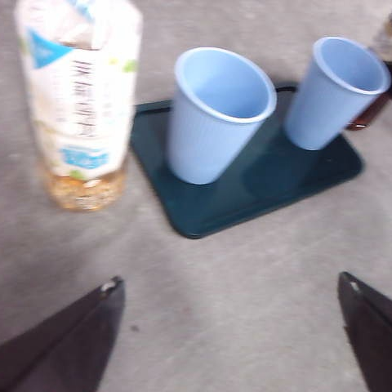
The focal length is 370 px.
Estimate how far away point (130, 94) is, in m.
0.234
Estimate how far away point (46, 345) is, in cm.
8.1
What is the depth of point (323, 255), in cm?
37.8
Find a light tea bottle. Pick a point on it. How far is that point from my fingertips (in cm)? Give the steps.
Where the fingertips would meet: pixel (235, 285), depth ≈ 12.3 cm
Light tea bottle: pixel (79, 99), depth ≈ 21.3 cm
Ahead = object depth − fingertip depth = 21.3 − 12.3 = 9.0 cm
Right of the fingertips ≈ -8.8 cm
Down from the fingertips ≈ -8.5 cm
Total distance = √(ahead² + right² + down²) = √(9.0² + (-8.8)² + (-8.5)²) = 15.2 cm
